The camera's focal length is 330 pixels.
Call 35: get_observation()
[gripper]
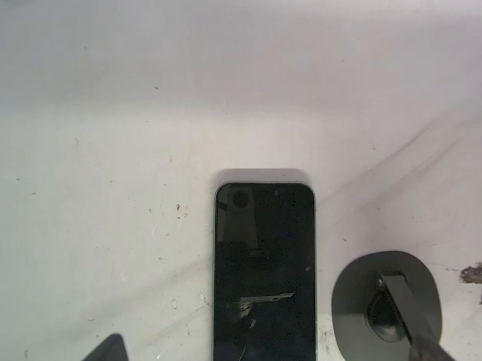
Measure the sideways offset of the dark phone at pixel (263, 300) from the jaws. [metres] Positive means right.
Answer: -0.003
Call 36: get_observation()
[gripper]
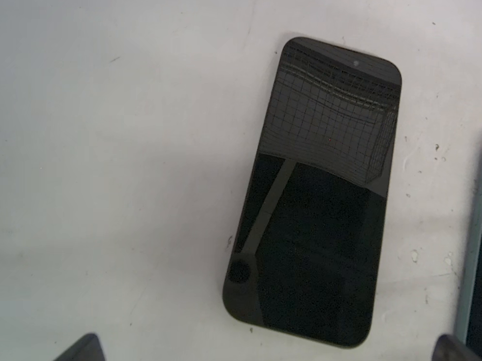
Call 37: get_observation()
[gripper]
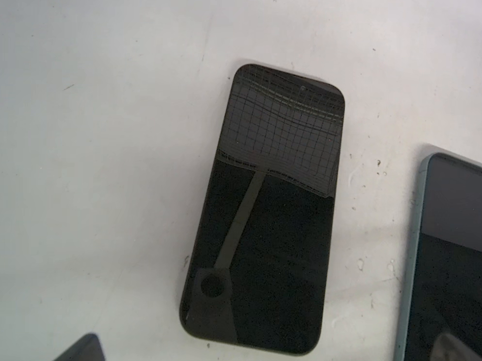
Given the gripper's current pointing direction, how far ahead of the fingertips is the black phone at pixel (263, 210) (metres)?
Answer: 0.093
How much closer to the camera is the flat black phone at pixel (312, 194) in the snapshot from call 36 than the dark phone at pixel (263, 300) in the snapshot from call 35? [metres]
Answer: 0.054
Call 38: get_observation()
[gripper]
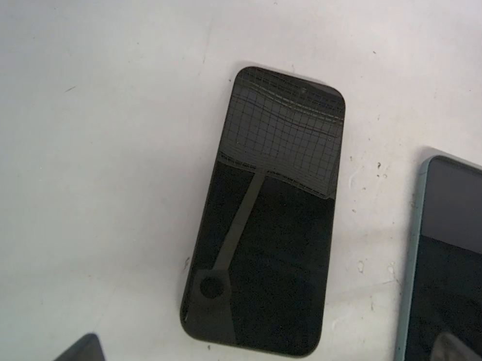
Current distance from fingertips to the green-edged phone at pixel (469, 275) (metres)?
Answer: 0.154
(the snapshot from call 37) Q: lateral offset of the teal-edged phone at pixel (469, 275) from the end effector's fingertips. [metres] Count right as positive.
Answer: +0.118
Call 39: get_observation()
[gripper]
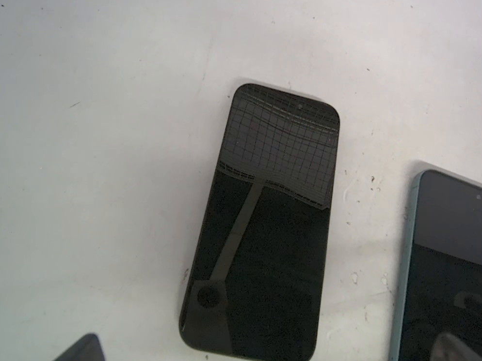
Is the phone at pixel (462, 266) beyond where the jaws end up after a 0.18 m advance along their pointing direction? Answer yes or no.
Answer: No
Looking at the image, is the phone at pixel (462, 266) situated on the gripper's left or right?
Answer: right
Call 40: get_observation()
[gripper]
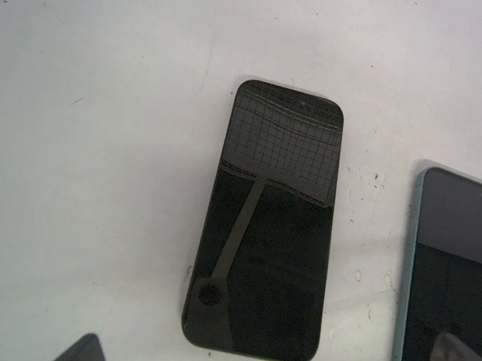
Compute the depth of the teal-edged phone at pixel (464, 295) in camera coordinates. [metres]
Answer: 0.196
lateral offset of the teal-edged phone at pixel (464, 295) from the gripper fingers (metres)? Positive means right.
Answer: +0.118
